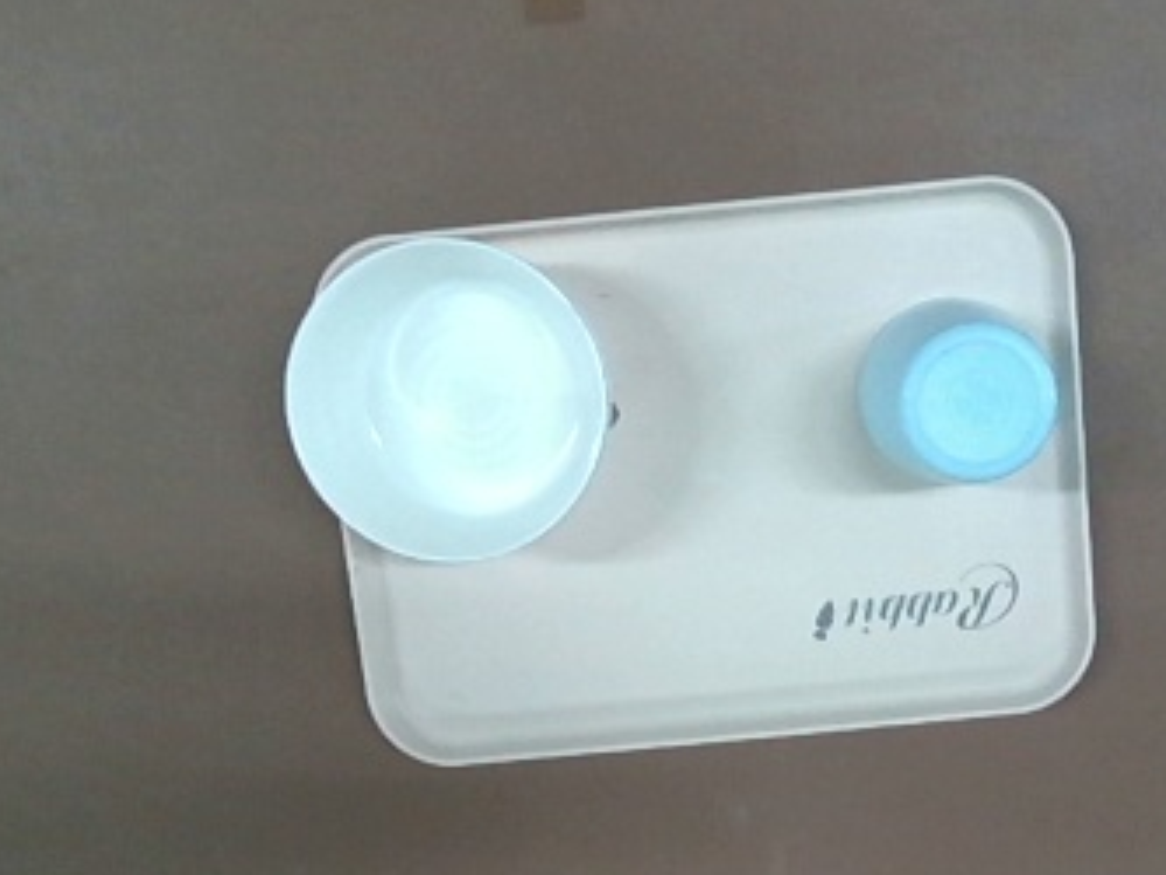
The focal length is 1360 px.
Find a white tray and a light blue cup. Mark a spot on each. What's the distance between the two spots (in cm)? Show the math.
White tray: pixel (744, 523), depth ≈ 56.8 cm
Light blue cup: pixel (954, 386), depth ≈ 46.7 cm
Offset across the image ≈ 8.6 cm
Depth offset = 56.8 - 46.7 = 10.1 cm
Distance = sqrt(offset across the image^2 + depth offset^2) = sqrt(8.6^2 + 10.1^2) = 13.3 cm
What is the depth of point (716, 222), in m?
0.547
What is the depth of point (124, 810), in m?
0.589
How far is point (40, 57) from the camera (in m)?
0.538
